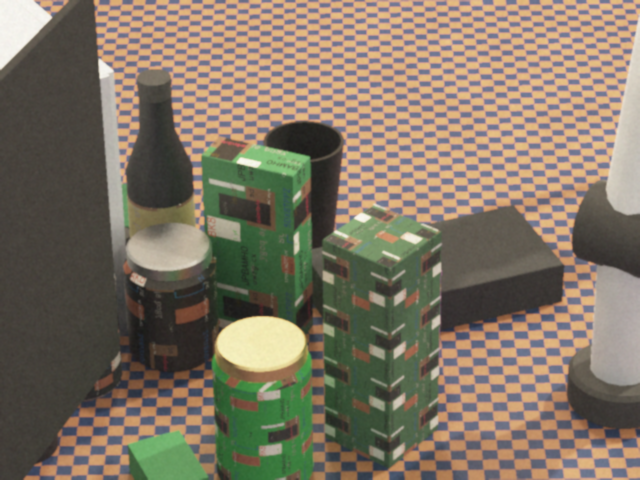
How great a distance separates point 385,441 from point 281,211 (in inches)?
8.92

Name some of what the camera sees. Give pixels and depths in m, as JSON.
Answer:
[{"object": "jar", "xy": [263, 401], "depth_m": 1.843}]

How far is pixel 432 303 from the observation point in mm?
1897

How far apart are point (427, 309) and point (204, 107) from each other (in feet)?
2.025

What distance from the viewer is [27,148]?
1.700 meters

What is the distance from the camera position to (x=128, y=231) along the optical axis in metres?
2.193

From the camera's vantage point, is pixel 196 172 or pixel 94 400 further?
pixel 196 172

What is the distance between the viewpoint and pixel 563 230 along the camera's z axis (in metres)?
2.235

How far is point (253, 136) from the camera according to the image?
7.840 feet

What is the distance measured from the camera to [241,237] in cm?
204.2

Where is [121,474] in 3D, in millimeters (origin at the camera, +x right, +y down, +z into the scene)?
(-164, 194, 1933)

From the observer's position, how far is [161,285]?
78.63 inches

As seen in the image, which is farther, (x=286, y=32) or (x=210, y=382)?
(x=286, y=32)

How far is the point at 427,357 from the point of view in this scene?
6.302ft

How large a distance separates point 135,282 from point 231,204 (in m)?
0.108

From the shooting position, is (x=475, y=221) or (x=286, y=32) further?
(x=286, y=32)

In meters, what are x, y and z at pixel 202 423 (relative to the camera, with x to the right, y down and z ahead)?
(-0.100, 0.156, 1.990)

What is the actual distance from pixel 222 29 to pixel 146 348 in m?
0.640
